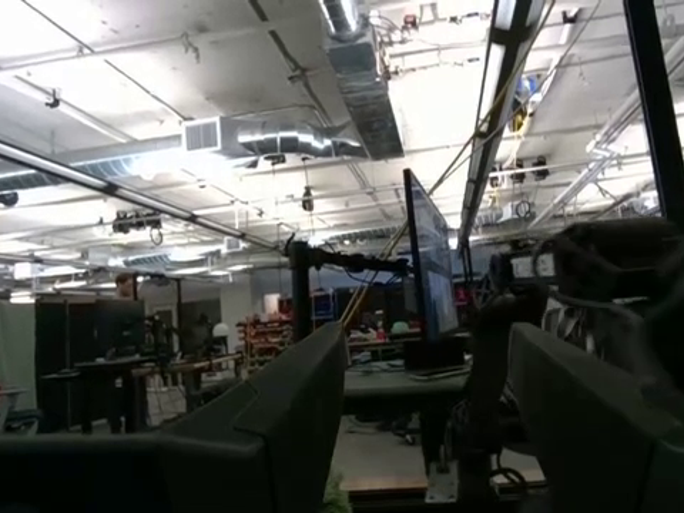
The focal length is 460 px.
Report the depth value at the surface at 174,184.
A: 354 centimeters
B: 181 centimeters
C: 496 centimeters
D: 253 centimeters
C: 496 centimeters
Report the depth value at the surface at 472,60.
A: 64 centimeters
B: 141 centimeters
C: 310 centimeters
C: 310 centimeters
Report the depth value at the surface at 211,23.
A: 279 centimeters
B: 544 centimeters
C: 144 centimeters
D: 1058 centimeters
A: 279 centimeters
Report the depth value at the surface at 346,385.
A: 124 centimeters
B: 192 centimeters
A: 124 centimeters
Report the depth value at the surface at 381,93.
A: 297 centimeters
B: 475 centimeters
A: 297 centimeters
